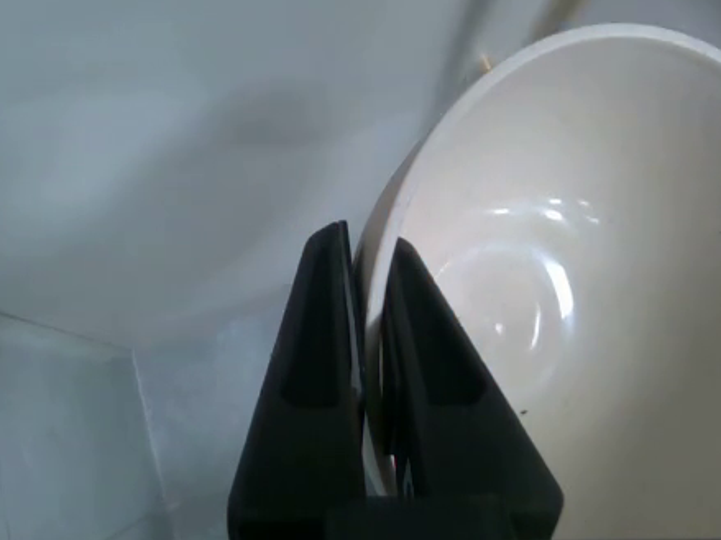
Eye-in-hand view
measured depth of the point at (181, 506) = 69.3 cm.
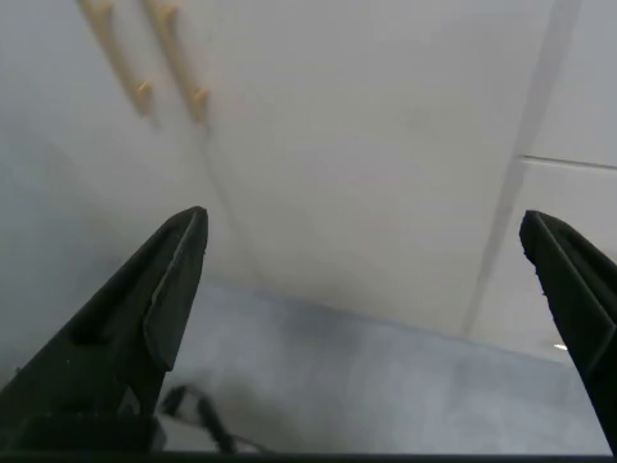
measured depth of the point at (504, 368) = 72.6 cm.
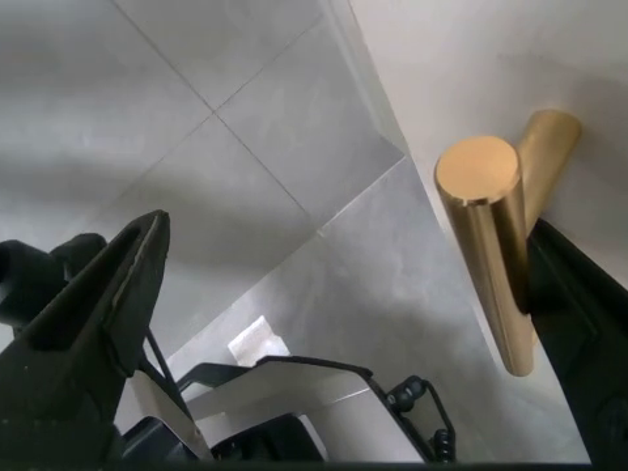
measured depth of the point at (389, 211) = 80.2 cm.
